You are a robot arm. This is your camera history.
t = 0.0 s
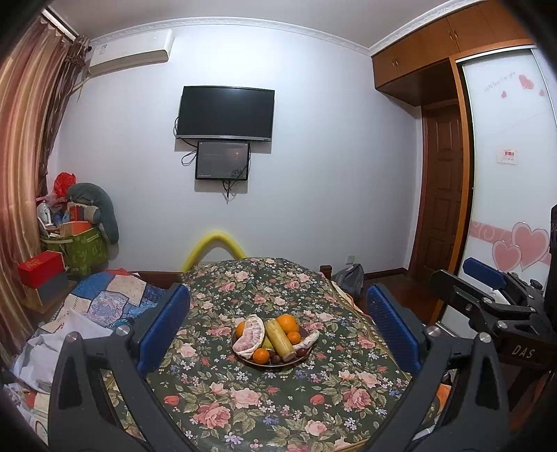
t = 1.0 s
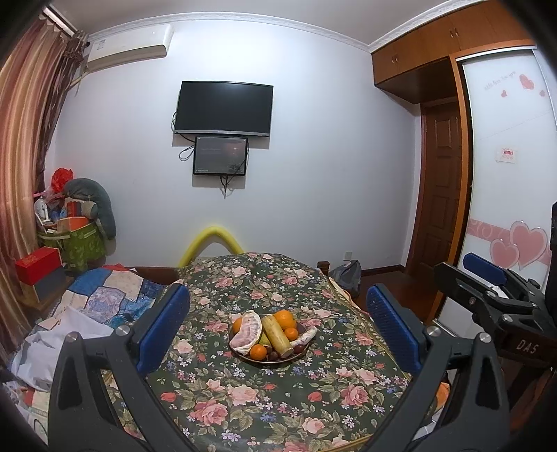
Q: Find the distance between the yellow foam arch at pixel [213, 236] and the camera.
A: 1.64 metres.
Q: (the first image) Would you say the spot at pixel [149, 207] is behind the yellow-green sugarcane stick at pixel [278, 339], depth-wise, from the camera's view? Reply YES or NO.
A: YES.
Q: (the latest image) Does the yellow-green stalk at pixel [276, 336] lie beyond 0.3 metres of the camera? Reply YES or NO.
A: YES.
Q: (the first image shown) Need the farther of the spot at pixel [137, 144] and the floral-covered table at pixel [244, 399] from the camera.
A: The spot at pixel [137, 144].
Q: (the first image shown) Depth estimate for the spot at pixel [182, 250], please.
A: 1.60 metres.
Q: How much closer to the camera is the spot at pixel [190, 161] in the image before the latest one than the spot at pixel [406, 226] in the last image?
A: 0.71 metres.
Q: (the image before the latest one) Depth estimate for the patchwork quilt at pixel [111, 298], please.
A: 0.73 metres.
